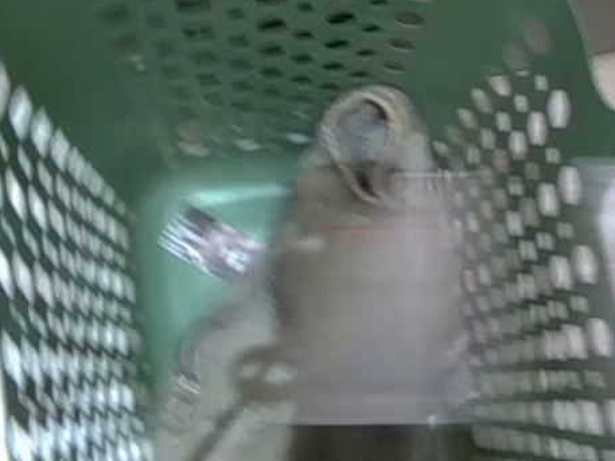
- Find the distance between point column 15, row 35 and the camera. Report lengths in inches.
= 15.7
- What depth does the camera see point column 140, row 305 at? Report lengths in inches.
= 24.3
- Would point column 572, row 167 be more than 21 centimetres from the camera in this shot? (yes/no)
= Yes
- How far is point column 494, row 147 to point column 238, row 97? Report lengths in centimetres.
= 16.3
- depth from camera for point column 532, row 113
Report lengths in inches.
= 17.9
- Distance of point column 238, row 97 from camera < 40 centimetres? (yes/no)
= No
